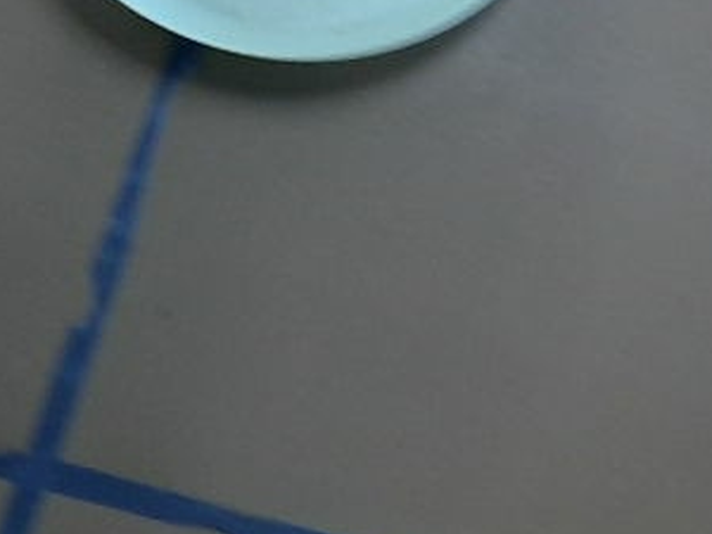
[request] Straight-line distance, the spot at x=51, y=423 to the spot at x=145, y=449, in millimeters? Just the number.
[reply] 30
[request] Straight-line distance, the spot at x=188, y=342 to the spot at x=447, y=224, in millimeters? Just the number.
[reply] 93
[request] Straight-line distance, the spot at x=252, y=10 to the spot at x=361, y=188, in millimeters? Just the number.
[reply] 68
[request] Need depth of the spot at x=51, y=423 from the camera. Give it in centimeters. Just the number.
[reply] 34.8
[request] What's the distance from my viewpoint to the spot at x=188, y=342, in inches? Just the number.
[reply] 13.9
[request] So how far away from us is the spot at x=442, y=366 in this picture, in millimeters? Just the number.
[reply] 362
